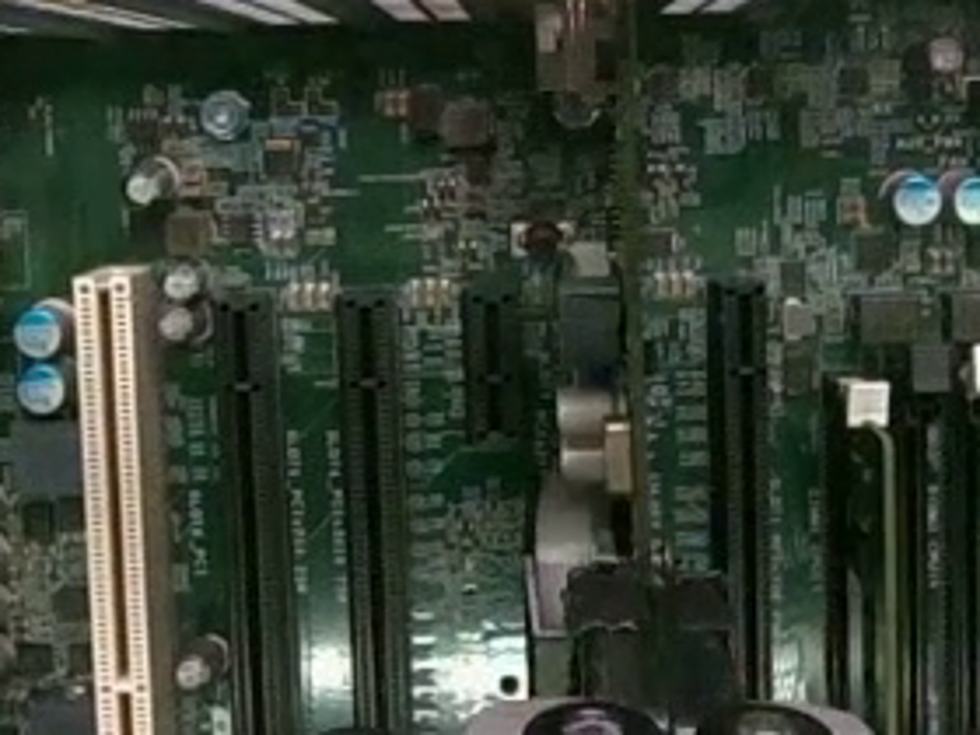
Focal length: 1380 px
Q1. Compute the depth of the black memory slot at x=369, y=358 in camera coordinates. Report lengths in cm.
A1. 22.5 cm.

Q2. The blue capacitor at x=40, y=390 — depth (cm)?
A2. 22.4 cm.

